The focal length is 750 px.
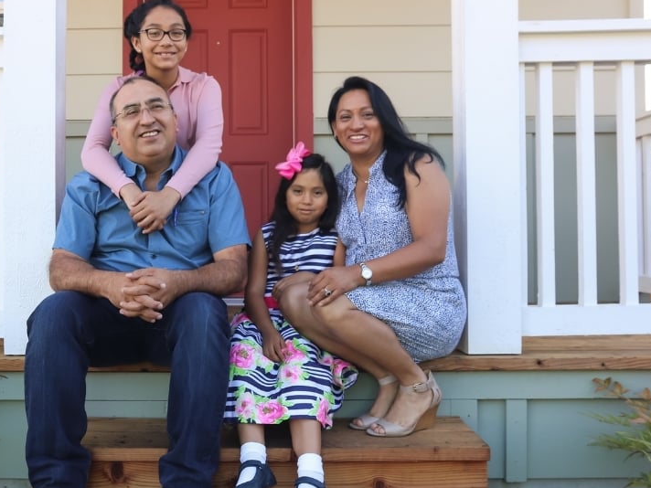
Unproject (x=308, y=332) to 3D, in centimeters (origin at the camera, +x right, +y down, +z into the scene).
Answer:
(-5, 28, 240)

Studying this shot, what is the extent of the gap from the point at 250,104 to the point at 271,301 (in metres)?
2.30

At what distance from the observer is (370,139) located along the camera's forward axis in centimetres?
256

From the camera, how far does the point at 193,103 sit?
8.87ft

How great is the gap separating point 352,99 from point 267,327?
826mm

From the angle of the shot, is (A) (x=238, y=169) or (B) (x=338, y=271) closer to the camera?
(B) (x=338, y=271)

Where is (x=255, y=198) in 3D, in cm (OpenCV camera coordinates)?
(-43, -28, 463)

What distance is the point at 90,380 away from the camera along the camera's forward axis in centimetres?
257

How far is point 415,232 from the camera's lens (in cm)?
246

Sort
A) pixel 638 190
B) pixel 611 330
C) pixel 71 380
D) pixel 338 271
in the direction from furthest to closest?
1. pixel 638 190
2. pixel 611 330
3. pixel 338 271
4. pixel 71 380

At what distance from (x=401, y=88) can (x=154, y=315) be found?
275 cm

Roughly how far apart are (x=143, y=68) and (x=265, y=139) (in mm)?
1852

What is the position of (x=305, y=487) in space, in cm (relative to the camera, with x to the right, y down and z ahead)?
(-5, 65, 203)

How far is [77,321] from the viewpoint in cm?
210

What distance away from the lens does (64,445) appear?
78.5 inches

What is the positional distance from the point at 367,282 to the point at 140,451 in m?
0.86

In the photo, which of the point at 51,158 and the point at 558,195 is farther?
the point at 558,195

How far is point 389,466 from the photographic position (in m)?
2.22

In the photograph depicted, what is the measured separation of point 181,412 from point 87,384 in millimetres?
750

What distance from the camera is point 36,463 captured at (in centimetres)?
197

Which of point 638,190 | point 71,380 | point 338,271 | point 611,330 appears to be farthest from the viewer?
point 638,190

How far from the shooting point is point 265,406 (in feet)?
7.19

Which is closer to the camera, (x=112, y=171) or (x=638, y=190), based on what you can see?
(x=112, y=171)
